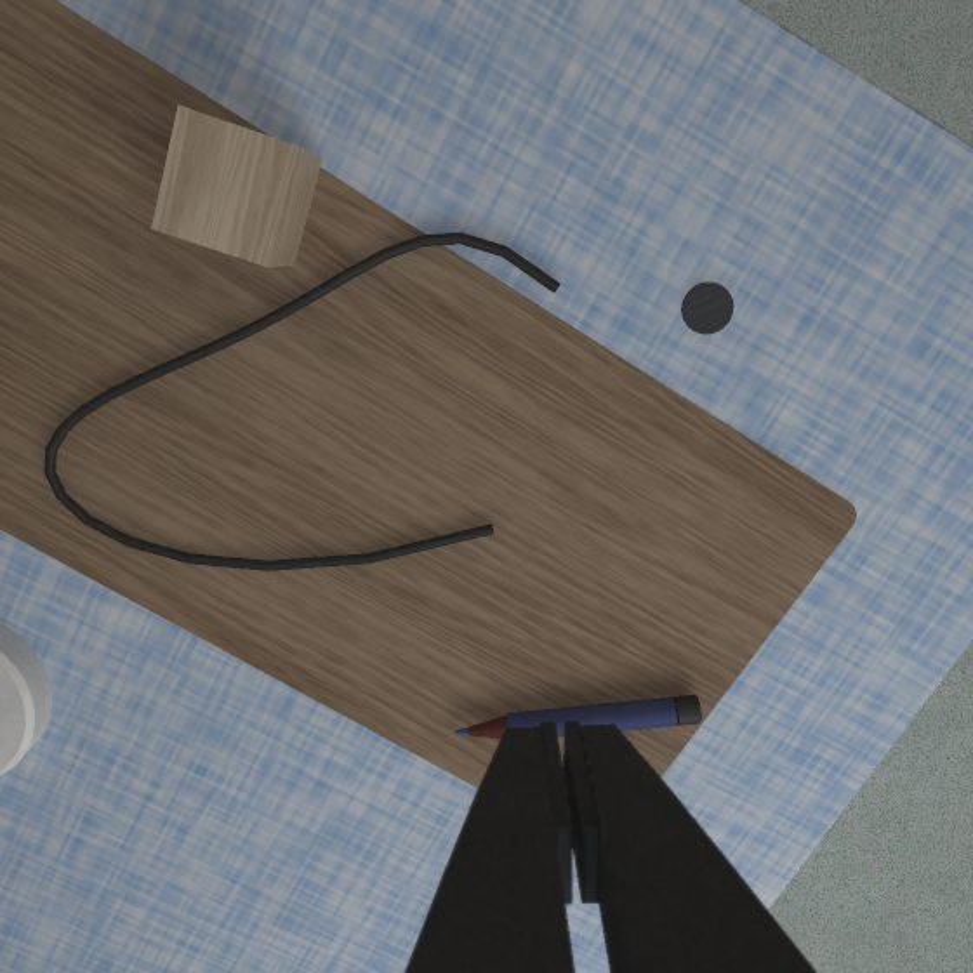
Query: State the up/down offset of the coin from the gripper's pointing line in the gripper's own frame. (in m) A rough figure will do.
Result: up 0.02 metres
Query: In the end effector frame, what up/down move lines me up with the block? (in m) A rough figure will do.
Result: up 0.07 metres
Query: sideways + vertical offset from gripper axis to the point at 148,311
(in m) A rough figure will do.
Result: left 0.16 metres, up 0.02 metres
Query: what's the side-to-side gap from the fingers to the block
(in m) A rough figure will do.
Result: left 0.10 metres
